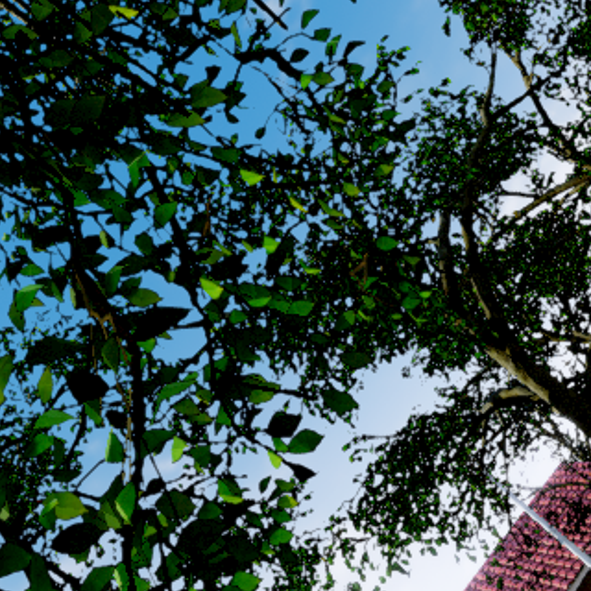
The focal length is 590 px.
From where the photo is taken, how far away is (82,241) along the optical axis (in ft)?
6.80

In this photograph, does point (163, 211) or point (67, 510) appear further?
point (163, 211)

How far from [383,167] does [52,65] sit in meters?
2.35

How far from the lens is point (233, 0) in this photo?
119 inches

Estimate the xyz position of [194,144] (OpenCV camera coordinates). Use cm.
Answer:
(-49, -75, 277)

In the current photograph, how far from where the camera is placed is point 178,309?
1.47m

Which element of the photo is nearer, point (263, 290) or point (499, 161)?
point (263, 290)

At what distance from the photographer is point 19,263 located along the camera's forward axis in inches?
87.8

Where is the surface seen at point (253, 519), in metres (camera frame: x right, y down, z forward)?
(-0.25, 1.25, 3.71)

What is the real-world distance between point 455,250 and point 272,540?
13.0m

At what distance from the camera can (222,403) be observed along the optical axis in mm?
2475

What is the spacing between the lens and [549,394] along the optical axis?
10.0 metres

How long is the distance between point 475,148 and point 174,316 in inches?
469

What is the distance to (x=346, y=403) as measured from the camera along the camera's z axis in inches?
93.5

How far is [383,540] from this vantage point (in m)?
10.5

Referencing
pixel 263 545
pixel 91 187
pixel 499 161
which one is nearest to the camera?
pixel 91 187

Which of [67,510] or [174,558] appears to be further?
[174,558]

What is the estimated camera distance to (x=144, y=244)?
2010 mm

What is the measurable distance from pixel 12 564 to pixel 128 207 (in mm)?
1556

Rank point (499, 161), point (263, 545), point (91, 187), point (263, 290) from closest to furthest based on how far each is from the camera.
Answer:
1. point (91, 187)
2. point (263, 290)
3. point (263, 545)
4. point (499, 161)

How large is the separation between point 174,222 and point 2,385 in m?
1.09

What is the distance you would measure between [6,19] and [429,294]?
7915 mm

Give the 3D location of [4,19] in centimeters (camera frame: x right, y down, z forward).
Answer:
(-407, -388, 769)
